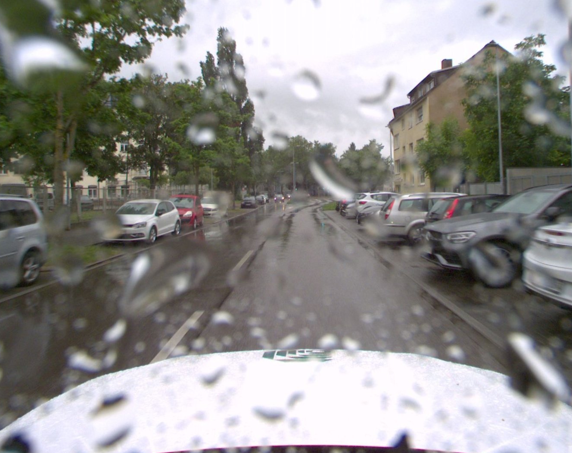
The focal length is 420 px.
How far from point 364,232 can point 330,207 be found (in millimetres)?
20790

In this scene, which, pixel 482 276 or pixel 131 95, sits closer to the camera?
pixel 482 276

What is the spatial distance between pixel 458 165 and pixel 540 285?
1026 inches

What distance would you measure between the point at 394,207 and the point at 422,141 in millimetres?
19694

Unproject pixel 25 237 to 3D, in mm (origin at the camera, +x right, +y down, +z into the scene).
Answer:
(-4654, 160, 7555)

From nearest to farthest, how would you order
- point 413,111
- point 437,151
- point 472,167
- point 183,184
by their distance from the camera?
1. point 472,167
2. point 437,151
3. point 413,111
4. point 183,184

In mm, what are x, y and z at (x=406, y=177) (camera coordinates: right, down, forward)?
(11899, -4820, 40903)

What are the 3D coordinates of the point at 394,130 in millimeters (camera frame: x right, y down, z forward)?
(11676, -10280, 44204)

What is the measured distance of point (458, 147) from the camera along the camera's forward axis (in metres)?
28.6

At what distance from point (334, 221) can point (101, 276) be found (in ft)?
39.5

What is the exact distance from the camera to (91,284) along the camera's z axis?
512 inches

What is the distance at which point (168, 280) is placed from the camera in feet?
25.1

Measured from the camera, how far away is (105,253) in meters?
10.8

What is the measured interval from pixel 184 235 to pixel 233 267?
421 inches

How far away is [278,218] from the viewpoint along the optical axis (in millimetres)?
24983

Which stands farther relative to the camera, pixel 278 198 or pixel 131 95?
pixel 278 198

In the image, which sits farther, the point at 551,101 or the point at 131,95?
the point at 551,101

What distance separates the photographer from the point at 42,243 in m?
7.89

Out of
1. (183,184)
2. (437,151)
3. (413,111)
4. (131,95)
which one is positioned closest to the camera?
(131,95)

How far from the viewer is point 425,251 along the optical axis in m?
7.72

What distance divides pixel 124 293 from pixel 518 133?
19.2 metres

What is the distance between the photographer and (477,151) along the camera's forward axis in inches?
910

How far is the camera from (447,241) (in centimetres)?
686
